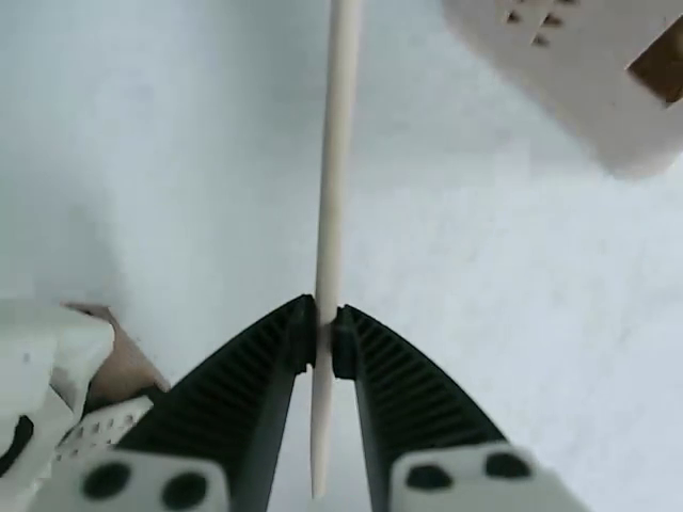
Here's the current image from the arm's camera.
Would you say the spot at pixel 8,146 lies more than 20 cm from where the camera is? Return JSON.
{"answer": true}
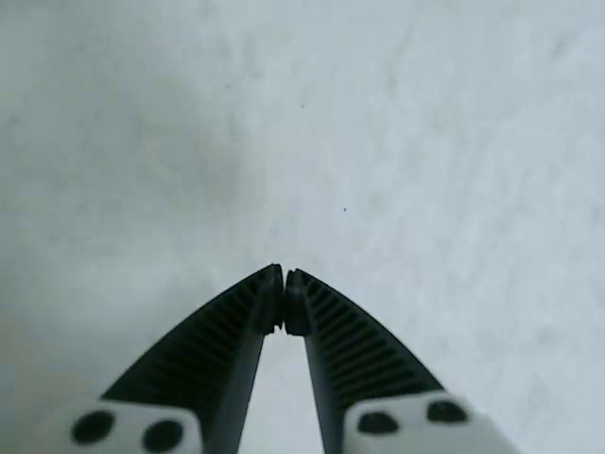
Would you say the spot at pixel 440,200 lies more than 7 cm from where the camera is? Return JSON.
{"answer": true}
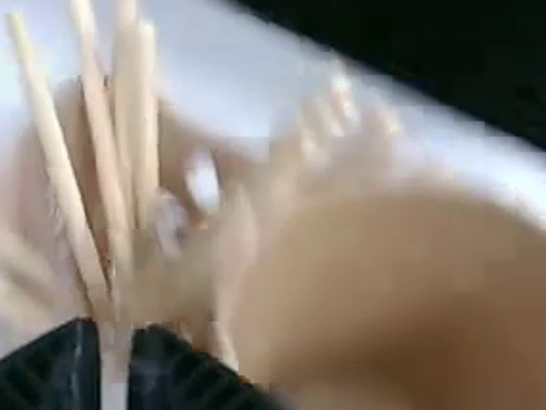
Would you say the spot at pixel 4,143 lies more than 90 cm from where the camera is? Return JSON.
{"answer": false}
